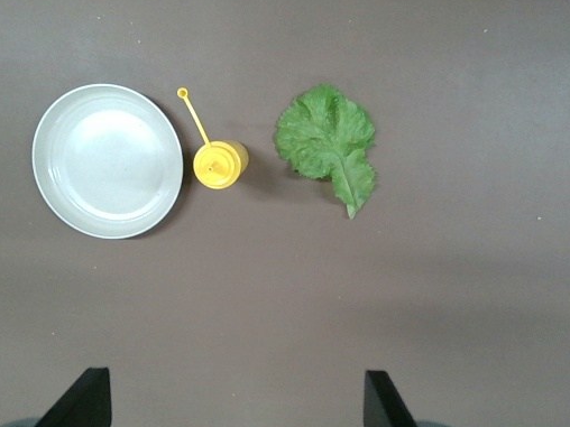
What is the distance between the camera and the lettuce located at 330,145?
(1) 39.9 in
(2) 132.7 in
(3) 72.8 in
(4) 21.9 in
(4) 21.9 in
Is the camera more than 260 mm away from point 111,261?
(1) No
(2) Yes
(2) Yes
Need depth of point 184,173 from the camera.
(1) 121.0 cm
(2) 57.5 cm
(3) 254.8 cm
(2) 57.5 cm
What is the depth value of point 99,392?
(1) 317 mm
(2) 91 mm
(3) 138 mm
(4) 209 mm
(3) 138 mm
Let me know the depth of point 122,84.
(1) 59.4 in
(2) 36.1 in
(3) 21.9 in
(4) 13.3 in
(3) 21.9 in
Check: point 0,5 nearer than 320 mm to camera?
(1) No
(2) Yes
(1) No
